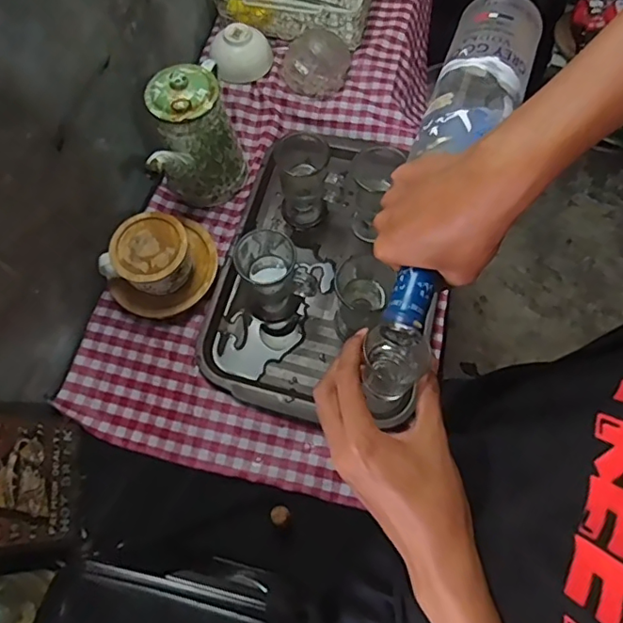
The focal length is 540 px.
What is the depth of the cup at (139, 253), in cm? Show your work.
Edges: (98, 260), (191, 261)
Actual span ≈ 12.8 cm
Apparent span = sqrt((191 - 98)^2 + (261 - 260)^2) = 93 px
Depth = focal length * actual span / apparent span = 540 * 12.8 / 93 = 74.3 cm
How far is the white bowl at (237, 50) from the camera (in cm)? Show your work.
Edges: (209, 53), (273, 53)
Actual span ≈ 10.8 cm
Apparent span = 273 - 209 = 64 px
Depth = focal length * actual span / apparent span = 540 * 10.8 / 64 = 91.1 cm
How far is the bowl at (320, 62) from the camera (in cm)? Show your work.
Edges: (316, 27), (317, 98)
Actual span ≈ 11.7 cm
Apparent span = sqrt((317 - 316)^2 + (98 - 27)^2) = 71 px
Depth = focal length * actual span / apparent span = 540 * 11.7 / 71 = 89.0 cm
